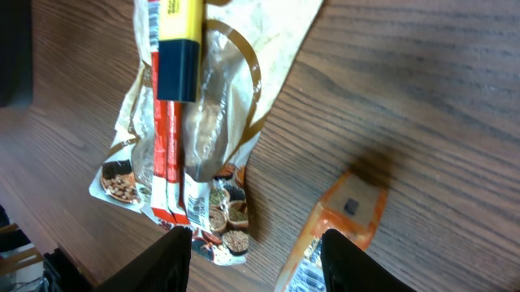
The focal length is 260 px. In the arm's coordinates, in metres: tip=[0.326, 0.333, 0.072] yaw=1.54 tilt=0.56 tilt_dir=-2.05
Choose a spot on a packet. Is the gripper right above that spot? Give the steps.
Packet: at (349, 208)
Going straight down, the gripper lands at: (321, 180)
Error right in the image ≈ 0.025 m
Error up in the image ≈ 0.005 m, after correcting for the viewing angle (in raw pixels, the point is below the landing spot)
Image right, in the arm's axes = (cos(yaw), sin(yaw)) = (cos(1.54), sin(1.54)) = (0.031, 1.000)
Image up, in the arm's axes = (-sin(yaw), cos(yaw)) = (-1.000, 0.031)
Move = error right × image right + error up × image up = 0.025 × (0.031, 1.000) + 0.005 × (-1.000, 0.031) = (-0.004, 0.025) m
Target = tip + move = (0.326, 0.333) + (-0.004, 0.025) = (0.322, 0.358) m
Distance to move = √((-0.004)² + 0.025²) = 0.025 m
Lined up (within 0.02 m)? 0.025 ≥ 0.02, so no
